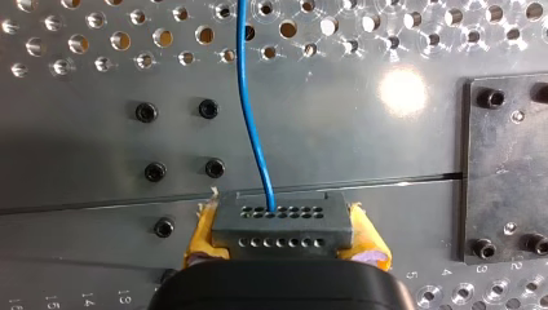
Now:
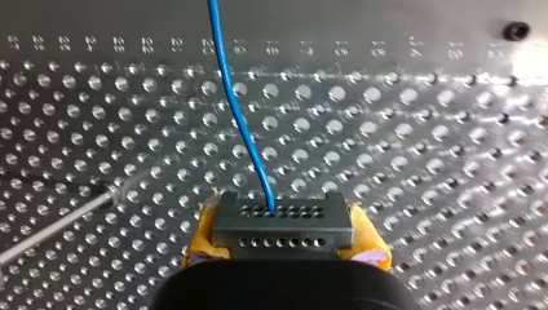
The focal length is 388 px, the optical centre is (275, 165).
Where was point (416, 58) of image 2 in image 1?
[93, 308]
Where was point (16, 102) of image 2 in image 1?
out of view
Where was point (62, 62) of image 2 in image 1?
out of view
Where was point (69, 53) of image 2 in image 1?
out of view
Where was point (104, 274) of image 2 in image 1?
out of view
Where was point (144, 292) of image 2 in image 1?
out of view
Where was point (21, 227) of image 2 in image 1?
out of view
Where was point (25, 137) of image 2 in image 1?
out of view
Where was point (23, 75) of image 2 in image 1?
out of view
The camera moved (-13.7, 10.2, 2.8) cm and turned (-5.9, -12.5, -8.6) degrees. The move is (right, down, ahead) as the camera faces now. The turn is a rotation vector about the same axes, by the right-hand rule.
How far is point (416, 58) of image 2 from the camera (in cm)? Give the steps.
Same point in image 1: (93, 308)
Lens distortion: small
With the camera's turn undone = (93, 308) rotated by (5.9, 12.5, 8.6) degrees = (177, 236)
Shift in x = 177 - 416 = -239 px
Pixels from centre = 177 - 275 = -98 px
Depth = (focal length * move right - pixels from centre * move ahead) / shift = (388 * (-13.7) - (-98) * 2.8) / (-239) = (-5315.6 - (-274.4)) / (-239) = -5041.2 / (-239) = 21.1 cm
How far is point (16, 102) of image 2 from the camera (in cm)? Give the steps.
Same point in image 1: out of view, so can't triangulate
Depth by eye ~ 27.8 cm
